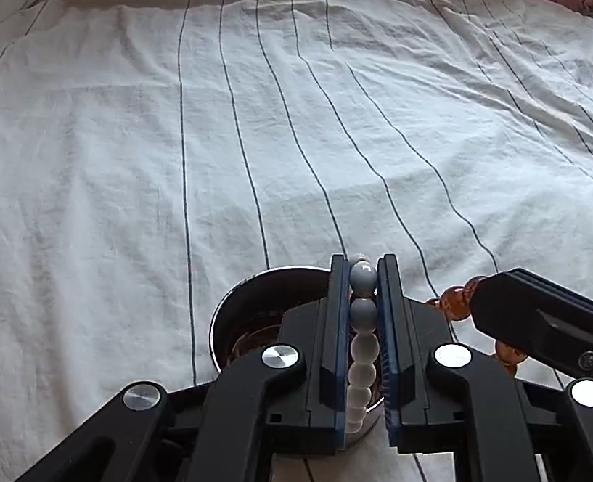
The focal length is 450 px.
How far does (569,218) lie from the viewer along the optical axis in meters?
0.356

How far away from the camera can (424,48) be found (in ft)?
2.043

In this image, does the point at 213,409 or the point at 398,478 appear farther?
the point at 398,478

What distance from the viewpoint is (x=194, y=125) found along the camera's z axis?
0.406 meters

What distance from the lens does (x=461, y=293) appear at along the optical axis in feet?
0.443

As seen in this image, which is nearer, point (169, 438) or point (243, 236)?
point (169, 438)

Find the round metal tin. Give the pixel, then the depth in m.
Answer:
(232, 323), 0.238 m

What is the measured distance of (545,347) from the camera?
0.339ft

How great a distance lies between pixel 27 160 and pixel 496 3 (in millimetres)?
878

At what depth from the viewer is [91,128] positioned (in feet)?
1.204

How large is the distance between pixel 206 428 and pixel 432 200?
0.326 metres

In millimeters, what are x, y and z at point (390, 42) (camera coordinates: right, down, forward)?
(139, -296, 615)

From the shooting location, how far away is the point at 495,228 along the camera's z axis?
0.338 m

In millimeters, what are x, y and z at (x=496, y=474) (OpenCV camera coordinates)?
(27, 36, 54)

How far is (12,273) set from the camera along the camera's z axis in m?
0.238

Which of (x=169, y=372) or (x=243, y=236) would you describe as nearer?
(x=169, y=372)

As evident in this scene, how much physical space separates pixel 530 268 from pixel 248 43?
0.443 meters

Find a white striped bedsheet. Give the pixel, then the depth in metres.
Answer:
(287,134), 0.425 metres
